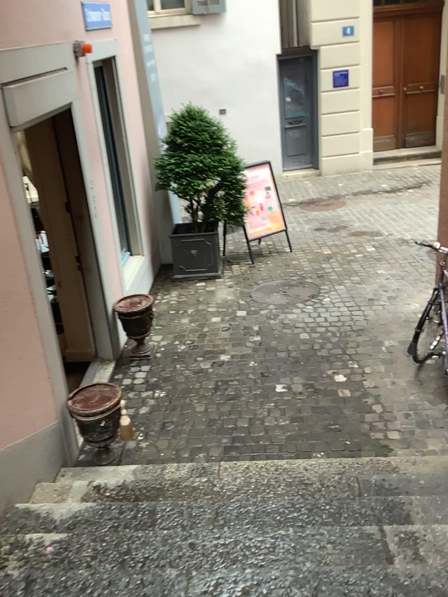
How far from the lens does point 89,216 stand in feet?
15.7

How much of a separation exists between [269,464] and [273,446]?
1.27 feet

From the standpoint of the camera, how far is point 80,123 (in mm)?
4590

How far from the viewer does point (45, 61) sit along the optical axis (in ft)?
12.3

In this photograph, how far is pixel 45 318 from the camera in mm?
3696

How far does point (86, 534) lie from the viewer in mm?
2688

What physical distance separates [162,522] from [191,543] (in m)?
0.27

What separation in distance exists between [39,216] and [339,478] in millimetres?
2984

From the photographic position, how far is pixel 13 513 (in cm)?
305

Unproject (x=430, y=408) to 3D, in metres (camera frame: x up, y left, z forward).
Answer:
(-0.75, -1.41, 4.29)

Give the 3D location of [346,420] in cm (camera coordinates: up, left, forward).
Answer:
(-82, -82, 423)

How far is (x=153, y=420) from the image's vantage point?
446 centimetres

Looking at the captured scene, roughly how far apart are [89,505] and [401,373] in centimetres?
271

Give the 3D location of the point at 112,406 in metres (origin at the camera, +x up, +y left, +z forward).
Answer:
(-0.71, 0.74, 4.12)

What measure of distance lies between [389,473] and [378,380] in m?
1.40

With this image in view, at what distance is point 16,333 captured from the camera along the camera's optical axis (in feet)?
10.7

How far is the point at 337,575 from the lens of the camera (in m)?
2.21
